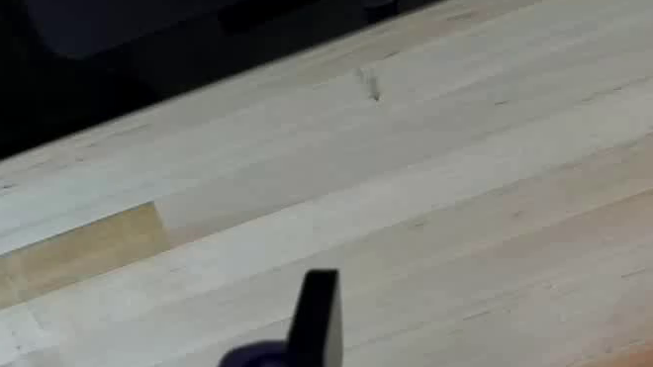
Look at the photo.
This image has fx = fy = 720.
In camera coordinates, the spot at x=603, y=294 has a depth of 47 centimetres.
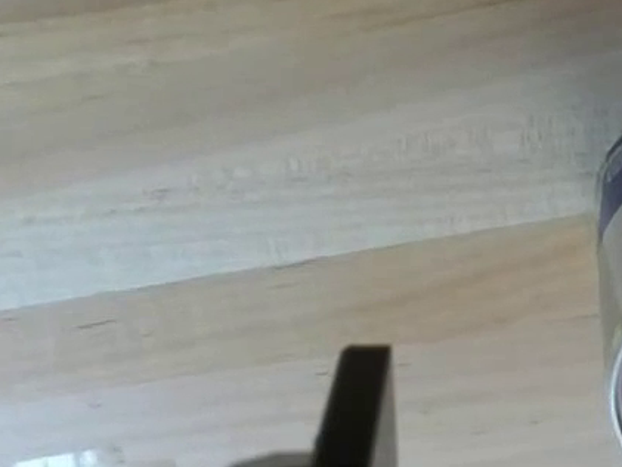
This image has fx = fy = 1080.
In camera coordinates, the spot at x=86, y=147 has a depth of 36 centimetres.
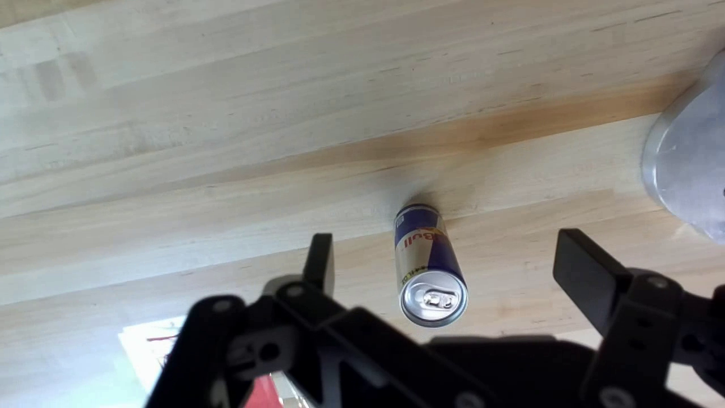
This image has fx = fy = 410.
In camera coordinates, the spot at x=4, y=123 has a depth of 41 centimetres.
